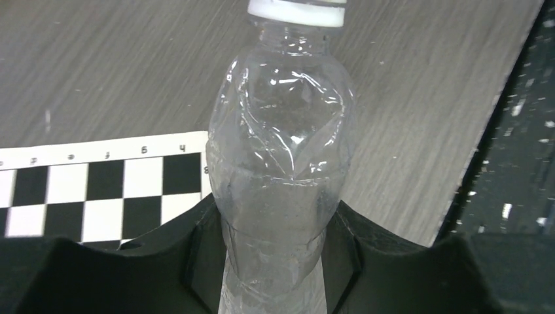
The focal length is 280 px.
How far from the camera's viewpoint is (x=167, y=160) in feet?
0.862

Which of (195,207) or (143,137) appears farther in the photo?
(143,137)

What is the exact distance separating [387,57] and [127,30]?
0.270 m

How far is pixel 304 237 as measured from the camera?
3.77 inches

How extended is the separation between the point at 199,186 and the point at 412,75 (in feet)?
0.735

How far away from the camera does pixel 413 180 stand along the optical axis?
24.5cm

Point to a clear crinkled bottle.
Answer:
(277, 164)

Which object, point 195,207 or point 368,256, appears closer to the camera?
point 368,256

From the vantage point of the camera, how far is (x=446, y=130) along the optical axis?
0.828ft

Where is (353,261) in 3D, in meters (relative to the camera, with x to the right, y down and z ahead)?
(0.020, 0.027, 0.074)

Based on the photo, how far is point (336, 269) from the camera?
9.6 centimetres

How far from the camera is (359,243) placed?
0.242 feet

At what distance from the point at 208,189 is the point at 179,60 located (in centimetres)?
13.6

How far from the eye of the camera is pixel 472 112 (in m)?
0.254

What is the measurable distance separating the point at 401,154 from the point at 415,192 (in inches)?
1.37

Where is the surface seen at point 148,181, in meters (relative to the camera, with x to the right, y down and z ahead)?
(-0.119, 0.022, 0.260)

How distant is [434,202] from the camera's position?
240mm

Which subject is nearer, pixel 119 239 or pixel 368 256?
pixel 368 256
